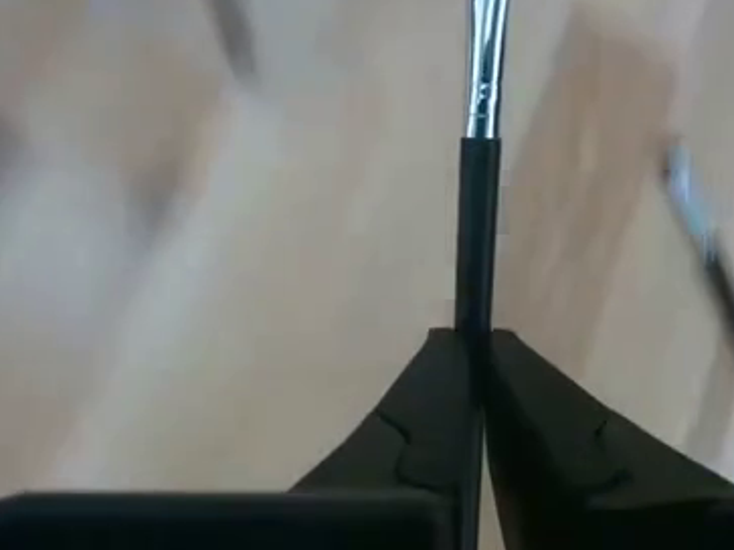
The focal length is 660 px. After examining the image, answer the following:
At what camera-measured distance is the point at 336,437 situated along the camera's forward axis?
0.680 ft

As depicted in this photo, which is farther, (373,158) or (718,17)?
(718,17)

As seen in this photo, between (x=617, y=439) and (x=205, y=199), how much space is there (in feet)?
0.547

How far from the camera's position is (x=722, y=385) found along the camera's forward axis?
8.95 inches

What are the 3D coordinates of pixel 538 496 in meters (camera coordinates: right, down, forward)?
(0.019, 0.024, 0.071)

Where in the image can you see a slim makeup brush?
(478, 81)

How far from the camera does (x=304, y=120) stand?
0.216 meters

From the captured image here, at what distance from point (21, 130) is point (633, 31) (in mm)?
214

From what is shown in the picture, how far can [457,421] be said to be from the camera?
0.240 feet

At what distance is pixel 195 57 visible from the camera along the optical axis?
214 millimetres

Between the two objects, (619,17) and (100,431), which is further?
(619,17)

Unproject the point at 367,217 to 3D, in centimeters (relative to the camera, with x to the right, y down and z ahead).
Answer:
(0.0, -1.9, 21.6)

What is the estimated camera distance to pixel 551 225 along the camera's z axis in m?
0.225

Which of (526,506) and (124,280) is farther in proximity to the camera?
(124,280)

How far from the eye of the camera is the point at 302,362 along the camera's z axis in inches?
8.20

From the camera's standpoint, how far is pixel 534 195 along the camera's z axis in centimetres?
22.5

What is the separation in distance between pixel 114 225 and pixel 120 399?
52 mm

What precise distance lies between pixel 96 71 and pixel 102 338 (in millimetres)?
83
